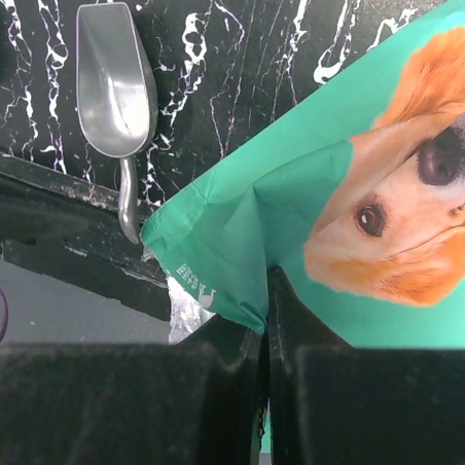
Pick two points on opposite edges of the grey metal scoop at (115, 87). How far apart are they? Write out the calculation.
Real size ≈ 22.0 cm
Edge pixels: (111, 3), (124, 235)
Size in pixels = √((124 − 111)² + (235 − 3)²) = 232 px
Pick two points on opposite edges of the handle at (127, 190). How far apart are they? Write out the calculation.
Real size ≈ 8.6 cm
Edge pixels: (126, 158), (129, 240)
Size in pixels = √((129 − 126)² + (240 − 158)²) = 82 px
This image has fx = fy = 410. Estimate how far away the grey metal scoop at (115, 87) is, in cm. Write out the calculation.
Depth = focal length × real size ÷ size in pixels = 410 × 22.0 ÷ 232 = 38.9 cm
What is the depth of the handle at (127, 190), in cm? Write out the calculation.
Depth = focal length × real size ÷ size in pixels = 410 × 8.6 ÷ 82 = 43.0 cm
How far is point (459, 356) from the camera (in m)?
0.04
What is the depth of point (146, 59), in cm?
38.2
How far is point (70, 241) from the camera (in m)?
0.52
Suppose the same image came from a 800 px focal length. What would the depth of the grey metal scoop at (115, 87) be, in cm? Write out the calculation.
Depth = focal length × real size ÷ size in pixels = 800 × 22.0 ÷ 232 = 75.9 cm
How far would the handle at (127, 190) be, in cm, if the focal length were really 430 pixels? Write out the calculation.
Depth = focal length × real size ÷ size in pixels = 430 × 8.6 ÷ 82 = 45.1 cm
